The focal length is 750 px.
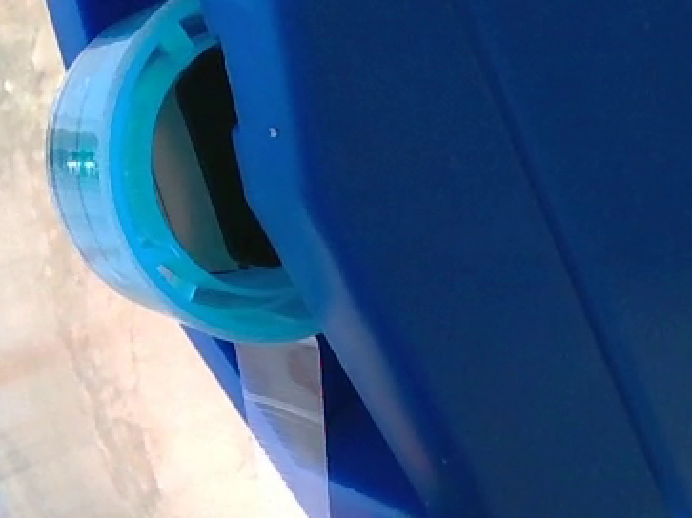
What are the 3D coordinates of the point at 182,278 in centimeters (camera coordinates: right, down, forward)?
(-1.6, 0.2, 7.3)

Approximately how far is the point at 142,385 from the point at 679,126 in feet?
0.904

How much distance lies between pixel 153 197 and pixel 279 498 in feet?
0.634

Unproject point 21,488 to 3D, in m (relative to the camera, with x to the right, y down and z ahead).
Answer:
(-0.297, 0.211, 0.672)

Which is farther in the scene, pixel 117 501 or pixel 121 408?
pixel 117 501

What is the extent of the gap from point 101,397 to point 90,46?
1.069ft

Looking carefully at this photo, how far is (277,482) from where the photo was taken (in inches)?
9.56

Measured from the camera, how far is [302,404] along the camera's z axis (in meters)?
0.094

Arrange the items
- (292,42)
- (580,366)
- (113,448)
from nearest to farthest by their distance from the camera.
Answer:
(292,42)
(580,366)
(113,448)

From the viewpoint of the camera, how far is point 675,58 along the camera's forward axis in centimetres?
8.9

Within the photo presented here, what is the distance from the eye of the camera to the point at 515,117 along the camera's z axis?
7.4cm

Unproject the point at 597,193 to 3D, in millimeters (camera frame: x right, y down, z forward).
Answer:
(27, -7, 82)

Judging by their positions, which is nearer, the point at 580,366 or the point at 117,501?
the point at 580,366

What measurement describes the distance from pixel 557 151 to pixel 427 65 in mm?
18

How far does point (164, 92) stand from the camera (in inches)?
2.80

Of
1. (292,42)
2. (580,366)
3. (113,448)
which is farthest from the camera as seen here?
(113,448)

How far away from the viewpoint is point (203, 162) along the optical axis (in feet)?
0.243

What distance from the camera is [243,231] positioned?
0.077 meters

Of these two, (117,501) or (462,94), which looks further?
(117,501)

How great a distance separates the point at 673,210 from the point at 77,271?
309mm

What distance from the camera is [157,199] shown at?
2.81 inches

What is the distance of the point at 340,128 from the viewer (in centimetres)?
6.5

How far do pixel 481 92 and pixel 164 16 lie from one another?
30mm
